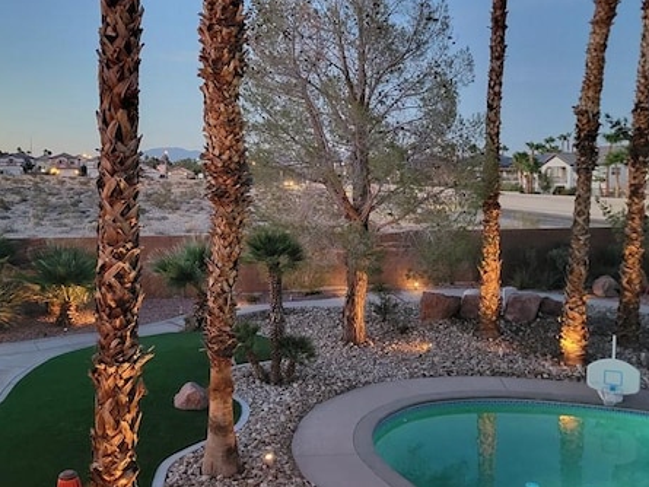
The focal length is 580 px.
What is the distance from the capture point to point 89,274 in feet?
49.4

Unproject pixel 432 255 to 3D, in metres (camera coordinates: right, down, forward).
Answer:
(2.38, 0.28, 12.88)

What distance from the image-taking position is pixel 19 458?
24.8ft

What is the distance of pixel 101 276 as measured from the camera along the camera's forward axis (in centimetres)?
434

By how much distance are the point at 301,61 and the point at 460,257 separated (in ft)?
18.7

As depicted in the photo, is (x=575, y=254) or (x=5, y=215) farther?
(x=5, y=215)

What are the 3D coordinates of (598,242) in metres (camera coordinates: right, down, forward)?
(10.37, -0.02, 22.32)

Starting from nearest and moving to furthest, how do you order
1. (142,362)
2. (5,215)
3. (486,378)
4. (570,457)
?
(142,362) < (570,457) < (486,378) < (5,215)

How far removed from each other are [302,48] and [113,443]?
944 centimetres

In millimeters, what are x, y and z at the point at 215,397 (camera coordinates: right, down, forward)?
(-1353, 1898, 7058)

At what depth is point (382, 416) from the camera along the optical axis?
957cm

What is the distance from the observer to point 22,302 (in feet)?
48.8

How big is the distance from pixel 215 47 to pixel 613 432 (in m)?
9.00

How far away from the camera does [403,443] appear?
935 centimetres

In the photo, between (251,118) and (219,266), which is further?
(251,118)

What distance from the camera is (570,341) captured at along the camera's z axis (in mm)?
12293

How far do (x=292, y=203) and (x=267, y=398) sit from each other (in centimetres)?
441

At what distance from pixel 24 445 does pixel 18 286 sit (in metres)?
7.89

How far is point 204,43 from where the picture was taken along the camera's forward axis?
22.3 feet

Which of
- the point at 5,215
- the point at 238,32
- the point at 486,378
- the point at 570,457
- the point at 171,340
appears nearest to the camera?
the point at 238,32

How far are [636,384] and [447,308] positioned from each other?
566cm

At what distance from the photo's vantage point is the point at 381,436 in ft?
30.5

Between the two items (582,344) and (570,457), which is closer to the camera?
(570,457)
